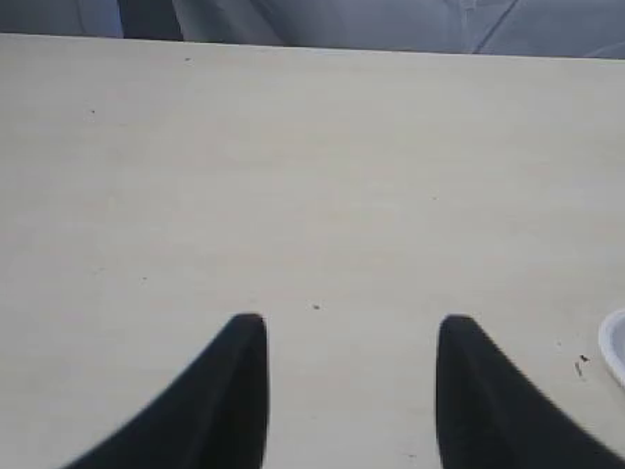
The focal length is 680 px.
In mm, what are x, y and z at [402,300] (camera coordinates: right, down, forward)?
(51, 37, 387)

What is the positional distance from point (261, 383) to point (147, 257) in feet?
1.06

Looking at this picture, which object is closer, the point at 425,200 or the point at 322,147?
the point at 425,200

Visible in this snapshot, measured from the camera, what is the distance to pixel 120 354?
1.182 ft

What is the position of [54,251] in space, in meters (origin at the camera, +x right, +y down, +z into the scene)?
(-0.155, 0.010, 0.428)

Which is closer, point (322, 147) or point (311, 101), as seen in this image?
point (322, 147)

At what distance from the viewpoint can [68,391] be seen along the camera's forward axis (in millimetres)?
342

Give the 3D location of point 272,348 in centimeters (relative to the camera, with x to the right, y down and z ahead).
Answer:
(-2.0, 5.9, 36.1)

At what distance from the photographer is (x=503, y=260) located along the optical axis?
0.41m

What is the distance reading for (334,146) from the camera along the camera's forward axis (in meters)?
0.53

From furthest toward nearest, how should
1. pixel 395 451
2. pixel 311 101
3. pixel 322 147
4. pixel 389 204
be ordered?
1. pixel 311 101
2. pixel 322 147
3. pixel 389 204
4. pixel 395 451

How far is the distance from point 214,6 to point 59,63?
0.30 meters

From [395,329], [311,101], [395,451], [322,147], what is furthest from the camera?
[311,101]

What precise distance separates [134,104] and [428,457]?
402mm

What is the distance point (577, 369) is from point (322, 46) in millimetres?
602

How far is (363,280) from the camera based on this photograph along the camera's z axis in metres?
0.40

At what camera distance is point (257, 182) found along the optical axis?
0.49m

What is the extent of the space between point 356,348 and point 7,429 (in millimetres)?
165

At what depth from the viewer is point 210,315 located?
1.250ft

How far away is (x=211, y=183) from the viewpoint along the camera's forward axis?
485 millimetres

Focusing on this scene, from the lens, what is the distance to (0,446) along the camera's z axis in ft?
1.05

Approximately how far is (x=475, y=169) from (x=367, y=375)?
0.21 metres

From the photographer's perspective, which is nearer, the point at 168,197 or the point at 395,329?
the point at 395,329
